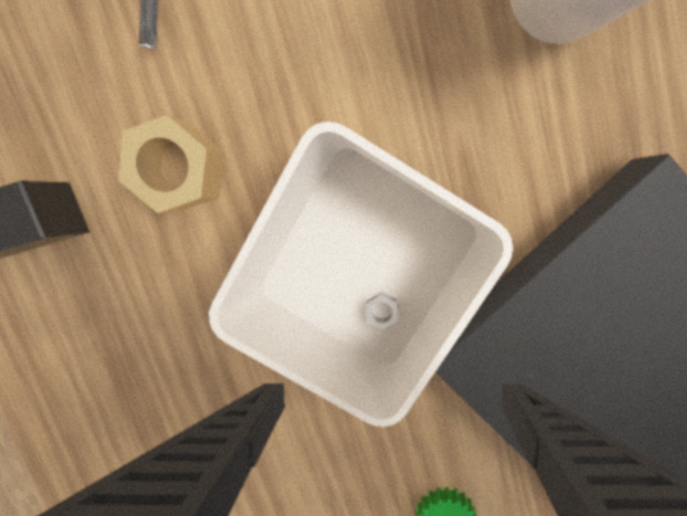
Operator: What's the depth to the nut at pixel column 374, row 318?
Robot: Close to 0.206 m.
Operator: quick check: the block at pixel column 3, row 222 or the box at pixel column 657, row 336 closer to cam?
Robot: It looks like the box is nearer.
Operator: Say the depth of the spot at pixel column 41, row 422.
Robot: The depth is 0.251 m.
Operator: Work out how far the bin at pixel column 353, row 263 is from the camera's viewpoint.
Robot: 0.208 m.
Operator: What depth does the camera see the spot at pixel column 396, row 127 at?
Robot: I'd say 0.198 m.
Operator: Guess how far the spot at pixel column 263, row 332 is from the lens.
Robot: The camera is 0.181 m from the spot at pixel column 263, row 332.
